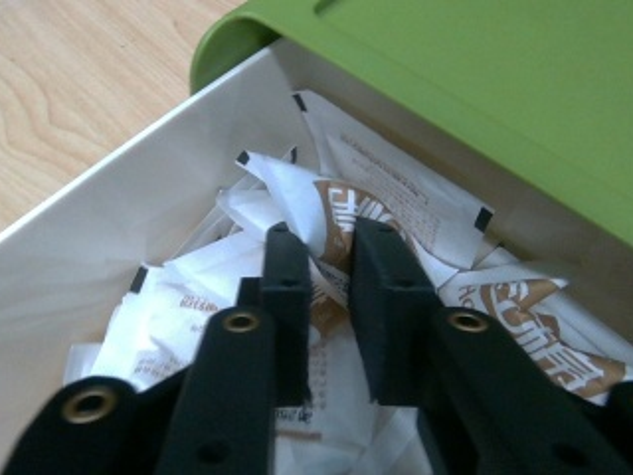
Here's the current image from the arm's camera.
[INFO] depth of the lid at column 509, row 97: 4 in.
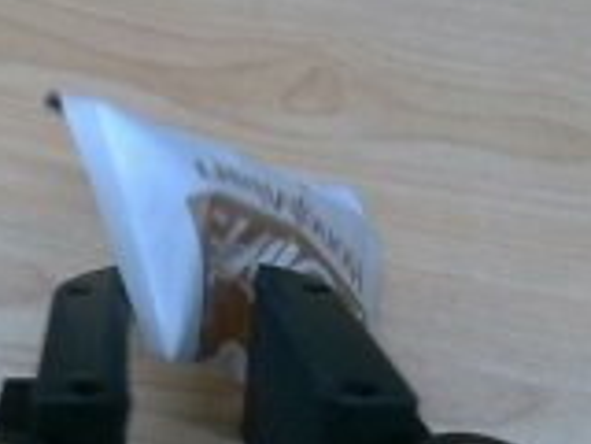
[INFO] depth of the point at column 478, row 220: 6 in.
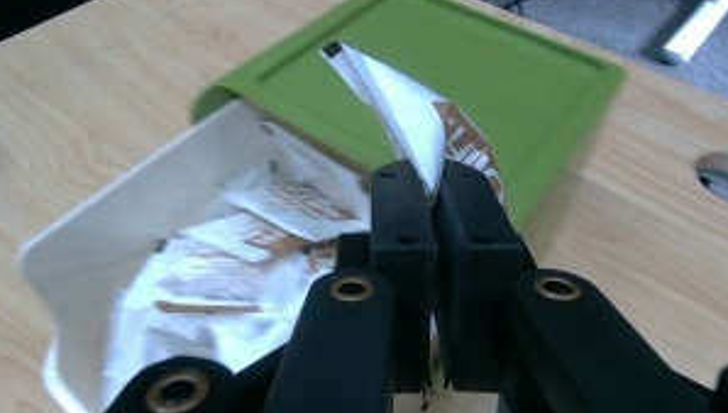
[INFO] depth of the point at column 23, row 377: 11 in.
